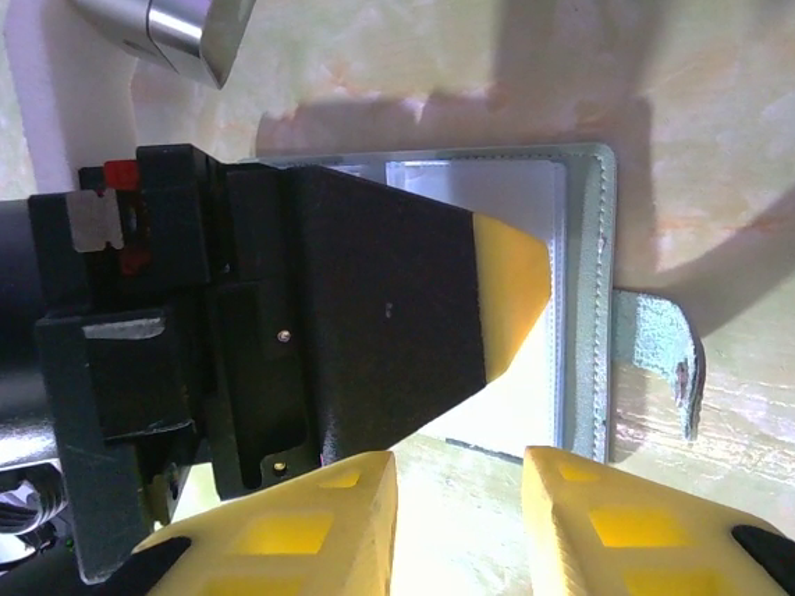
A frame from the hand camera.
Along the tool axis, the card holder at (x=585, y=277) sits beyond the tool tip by 7 cm.
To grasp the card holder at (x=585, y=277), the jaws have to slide right.
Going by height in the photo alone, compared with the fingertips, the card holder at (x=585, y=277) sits higher.
